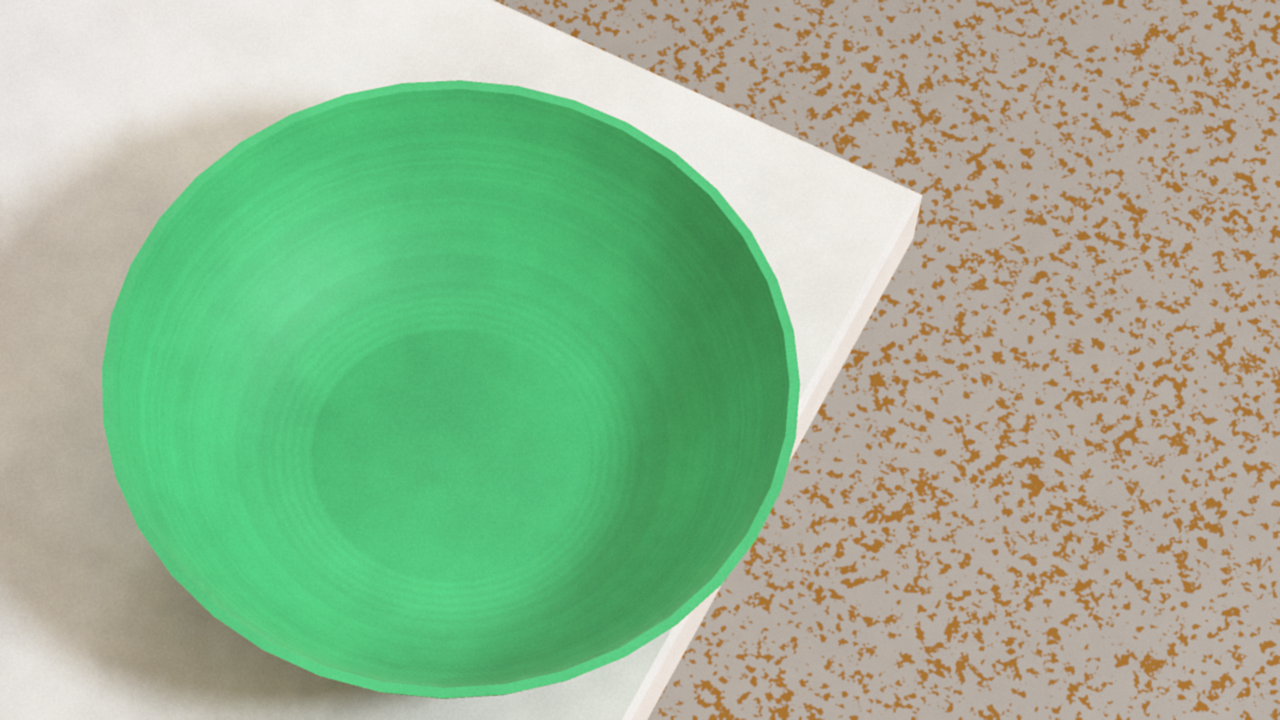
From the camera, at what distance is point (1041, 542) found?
2.110 metres

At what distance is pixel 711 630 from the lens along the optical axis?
2.078m

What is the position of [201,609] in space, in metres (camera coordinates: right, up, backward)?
(-0.124, -0.071, -1.124)

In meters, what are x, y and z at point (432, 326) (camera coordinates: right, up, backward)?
(-0.061, 0.010, -1.165)

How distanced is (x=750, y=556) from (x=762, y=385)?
3.222ft

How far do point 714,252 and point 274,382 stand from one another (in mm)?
133

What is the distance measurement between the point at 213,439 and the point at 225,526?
2.9 cm

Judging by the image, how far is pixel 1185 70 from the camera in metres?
2.254

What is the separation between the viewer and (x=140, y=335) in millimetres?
1118

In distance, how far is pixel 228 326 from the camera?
1145 mm

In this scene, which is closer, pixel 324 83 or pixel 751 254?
pixel 751 254

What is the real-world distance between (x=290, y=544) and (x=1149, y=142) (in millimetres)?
1182

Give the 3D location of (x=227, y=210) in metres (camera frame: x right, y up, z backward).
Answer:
(-0.118, 0.043, -1.141)

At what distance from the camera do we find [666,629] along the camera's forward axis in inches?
42.15

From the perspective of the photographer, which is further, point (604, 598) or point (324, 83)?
point (324, 83)

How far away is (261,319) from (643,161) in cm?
12.0

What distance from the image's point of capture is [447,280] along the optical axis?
3.836 feet

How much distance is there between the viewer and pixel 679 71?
2.240 metres

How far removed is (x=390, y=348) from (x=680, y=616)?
142 mm

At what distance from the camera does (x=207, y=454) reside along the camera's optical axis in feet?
3.701
